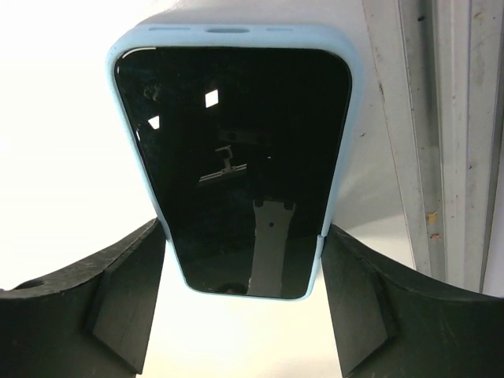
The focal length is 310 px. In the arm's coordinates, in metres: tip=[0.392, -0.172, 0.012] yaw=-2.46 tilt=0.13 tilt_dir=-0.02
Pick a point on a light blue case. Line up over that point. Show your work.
Light blue case: pixel (236, 30)
Where the gripper would land: (244, 226)
Error right in the picture ≈ 0.000 m
Error up in the picture ≈ 0.092 m
Picture right, in the arm's axes = (cos(yaw), sin(yaw)) = (cos(-2.46), sin(-2.46)) = (-0.777, -0.630)
Picture up, in the arm's axes = (-sin(yaw), cos(yaw)) = (0.630, -0.777)
Move = error right × picture right + error up × picture up = 0.000 × (-0.777, -0.630) + 0.092 × (0.630, -0.777) = (0.058, -0.071) m
New position = tip + move = (0.392, -0.172) + (0.058, -0.071) = (0.450, -0.243) m
Distance to move = √(0.058² + (-0.071)²) = 0.092 m
Lined up to begin with (within 0.02 m)? 0.092 ≥ 0.02, so no
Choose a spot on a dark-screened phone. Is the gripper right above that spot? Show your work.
Dark-screened phone: pixel (236, 142)
Where the gripper would land: (244, 226)
Error right in the picture ≈ 0.000 m
Error up in the picture ≈ 0.058 m
Picture right, in the arm's axes = (cos(yaw), sin(yaw)) = (cos(-2.46), sin(-2.46)) = (-0.777, -0.630)
Picture up, in the arm's axes = (-sin(yaw), cos(yaw)) = (0.630, -0.777)
Move = error right × picture right + error up × picture up = 0.000 × (-0.777, -0.630) + 0.058 × (0.630, -0.777) = (0.037, -0.045) m
New position = tip + move = (0.392, -0.172) + (0.037, -0.045) = (0.429, -0.217) m
Distance to move = √(0.037² + (-0.045)²) = 0.058 m
Lined up (within 0.02 m)? 0.058 ≥ 0.02, so no
